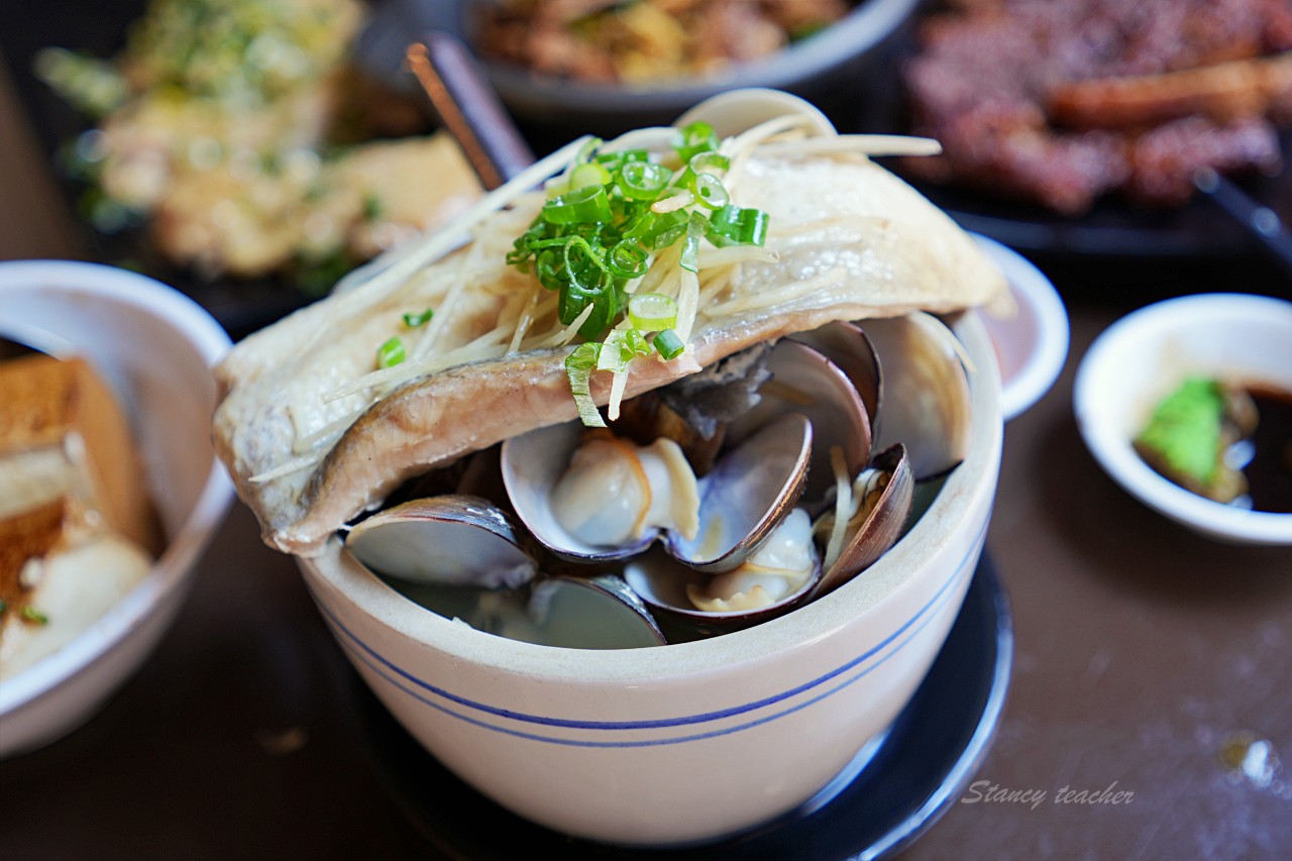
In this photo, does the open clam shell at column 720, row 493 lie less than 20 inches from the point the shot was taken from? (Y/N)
Y.

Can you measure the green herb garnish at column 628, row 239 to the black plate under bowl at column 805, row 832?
5 inches.

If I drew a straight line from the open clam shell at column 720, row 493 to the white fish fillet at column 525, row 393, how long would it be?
2 inches.

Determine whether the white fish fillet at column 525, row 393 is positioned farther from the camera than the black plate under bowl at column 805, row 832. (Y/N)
N.

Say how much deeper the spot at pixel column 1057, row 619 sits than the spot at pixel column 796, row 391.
2 inches.

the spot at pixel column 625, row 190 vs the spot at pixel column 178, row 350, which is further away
The spot at pixel column 178, row 350.

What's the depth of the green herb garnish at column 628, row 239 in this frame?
10 inches.

